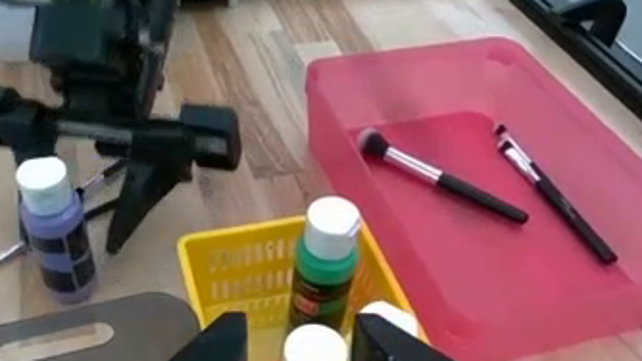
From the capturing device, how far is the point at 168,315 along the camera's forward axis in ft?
1.00

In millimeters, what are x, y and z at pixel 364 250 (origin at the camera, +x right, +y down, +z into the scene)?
(24, 41, 369)

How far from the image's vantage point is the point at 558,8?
2.340ft

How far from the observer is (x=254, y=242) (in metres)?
0.37

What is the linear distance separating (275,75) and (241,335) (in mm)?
522

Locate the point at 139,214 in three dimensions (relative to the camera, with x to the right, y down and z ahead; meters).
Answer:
(-0.114, 0.021, 0.381)

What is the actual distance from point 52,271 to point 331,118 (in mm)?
218

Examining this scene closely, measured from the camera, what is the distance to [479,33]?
695 mm

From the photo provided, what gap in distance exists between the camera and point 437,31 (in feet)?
2.27

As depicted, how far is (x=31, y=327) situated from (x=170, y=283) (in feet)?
0.42

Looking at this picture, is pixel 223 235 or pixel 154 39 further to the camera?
pixel 154 39

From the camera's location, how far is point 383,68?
52.2 centimetres

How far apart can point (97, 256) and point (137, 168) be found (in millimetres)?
80

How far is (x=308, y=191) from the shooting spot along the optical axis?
48.6cm

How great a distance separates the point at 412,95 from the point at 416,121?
0.03 m

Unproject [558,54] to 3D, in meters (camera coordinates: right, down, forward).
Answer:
(0.238, -0.126, 0.681)

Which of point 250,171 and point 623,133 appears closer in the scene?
point 250,171

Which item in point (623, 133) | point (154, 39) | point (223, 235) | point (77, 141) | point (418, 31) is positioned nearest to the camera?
point (223, 235)

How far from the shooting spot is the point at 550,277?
17.69 inches

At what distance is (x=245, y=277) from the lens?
15.16 inches

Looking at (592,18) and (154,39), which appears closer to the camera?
(154,39)

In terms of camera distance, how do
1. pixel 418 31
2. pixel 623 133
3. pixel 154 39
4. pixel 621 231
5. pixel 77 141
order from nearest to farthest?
pixel 154 39 < pixel 621 231 < pixel 77 141 < pixel 623 133 < pixel 418 31

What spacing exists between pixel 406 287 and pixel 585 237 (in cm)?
16.8
